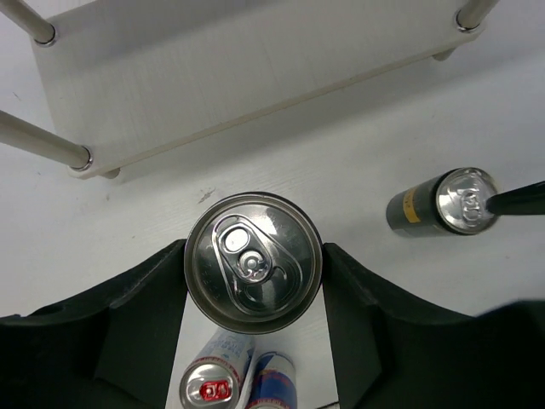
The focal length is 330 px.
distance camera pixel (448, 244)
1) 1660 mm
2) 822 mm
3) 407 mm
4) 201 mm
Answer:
3)
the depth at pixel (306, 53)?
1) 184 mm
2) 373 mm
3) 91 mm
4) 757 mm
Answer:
2)
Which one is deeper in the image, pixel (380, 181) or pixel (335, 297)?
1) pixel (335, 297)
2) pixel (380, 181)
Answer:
2)
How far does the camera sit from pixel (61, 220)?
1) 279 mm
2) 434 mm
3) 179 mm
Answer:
2)
